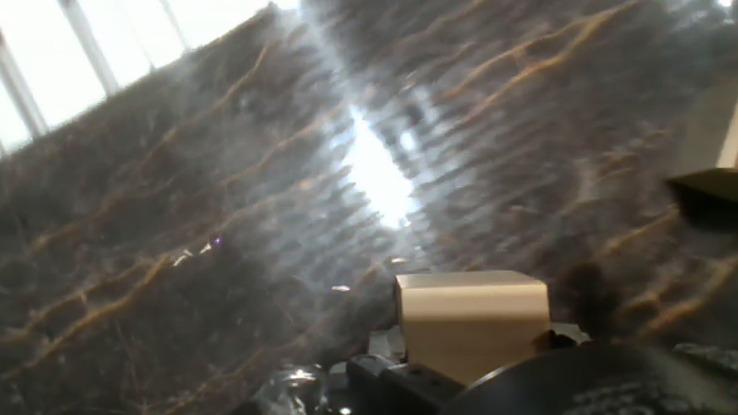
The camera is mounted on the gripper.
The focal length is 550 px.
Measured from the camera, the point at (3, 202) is 0.292 m away.
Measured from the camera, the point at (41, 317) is 0.290 m away.
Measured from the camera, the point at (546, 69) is 0.293 m away.
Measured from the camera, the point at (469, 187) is 0.291 m away.
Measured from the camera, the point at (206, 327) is 0.289 m away.
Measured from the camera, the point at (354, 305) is 0.289 m away.
